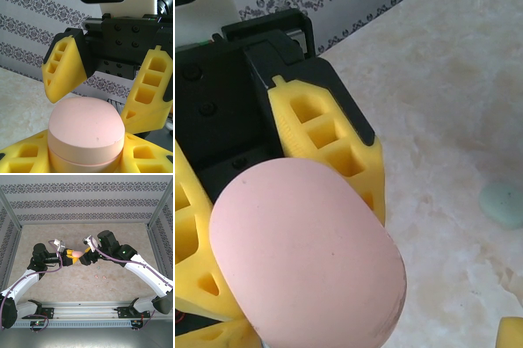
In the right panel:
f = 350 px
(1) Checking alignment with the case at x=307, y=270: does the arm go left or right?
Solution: That's left.
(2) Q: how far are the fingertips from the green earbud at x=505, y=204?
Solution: Around 32.6 cm to the green earbud at x=505, y=204.
